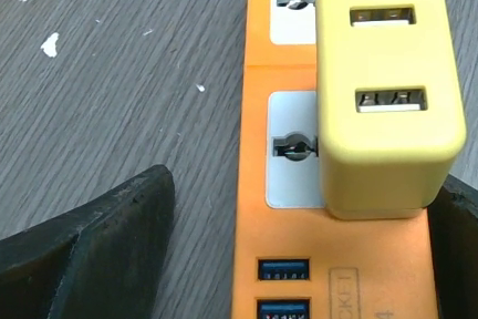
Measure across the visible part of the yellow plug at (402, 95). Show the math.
Physical span ~ 2.5 cm
Edge pixels: (318, 98), (459, 94)
Apparent span = sqrt((459 - 318)**2 + (98 - 94)**2) = 141 px
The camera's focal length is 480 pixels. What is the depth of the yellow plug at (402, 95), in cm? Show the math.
Depth = focal length * physical span / apparent span = 480 * 2.5 / 141 = 8.5 cm
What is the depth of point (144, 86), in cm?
17.3
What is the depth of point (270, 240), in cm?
11.5
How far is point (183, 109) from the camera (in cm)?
16.9
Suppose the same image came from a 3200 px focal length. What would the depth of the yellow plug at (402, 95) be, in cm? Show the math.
Depth = focal length * physical span / apparent span = 3200 * 2.5 / 141 = 56.7 cm
